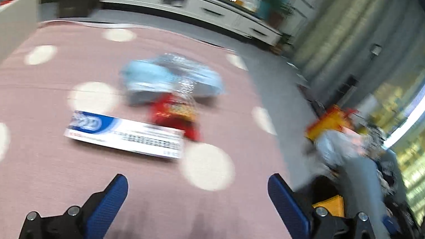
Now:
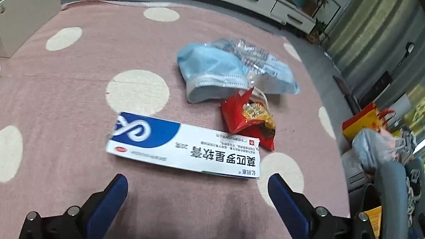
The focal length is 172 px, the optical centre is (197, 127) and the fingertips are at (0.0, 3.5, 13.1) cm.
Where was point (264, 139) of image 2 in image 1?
[189, 131]
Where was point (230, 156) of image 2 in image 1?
[156, 141]
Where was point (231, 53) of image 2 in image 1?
[163, 66]
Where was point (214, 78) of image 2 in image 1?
[144, 85]
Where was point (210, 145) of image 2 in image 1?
[142, 133]
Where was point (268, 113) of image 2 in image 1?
[192, 110]
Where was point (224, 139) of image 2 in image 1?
[152, 129]
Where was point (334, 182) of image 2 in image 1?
[269, 171]
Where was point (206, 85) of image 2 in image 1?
[139, 90]
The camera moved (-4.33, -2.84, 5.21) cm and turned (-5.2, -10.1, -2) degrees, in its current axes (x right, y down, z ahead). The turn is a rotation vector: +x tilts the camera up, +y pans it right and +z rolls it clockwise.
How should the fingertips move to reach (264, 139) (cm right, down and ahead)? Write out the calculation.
Same point in image 1: (189, 131)
Lens distortion: too large to triangulate
Depth by eye ~ 17.4 cm
Right of the camera ~ 7.2 cm
Down from the camera ~ 1.2 cm
Offset = (right, down, depth) - fingertips = (7.2, 1.2, 17.4) - (0.0, 3.5, 13.1) = (7.2, -2.3, 4.3) cm
Is that point where the fingertips would close? no
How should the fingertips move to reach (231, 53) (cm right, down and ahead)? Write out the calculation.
Same point in image 1: (163, 66)
Lens distortion: too large to triangulate
Depth by eye ~ 17.6 cm
Right of the camera ~ 3.8 cm
Down from the camera ~ -8.2 cm
Offset = (right, down, depth) - fingertips = (3.8, -8.2, 17.6) - (0.0, 3.5, 13.1) = (3.8, -11.7, 4.5) cm
Is that point where the fingertips would close? no
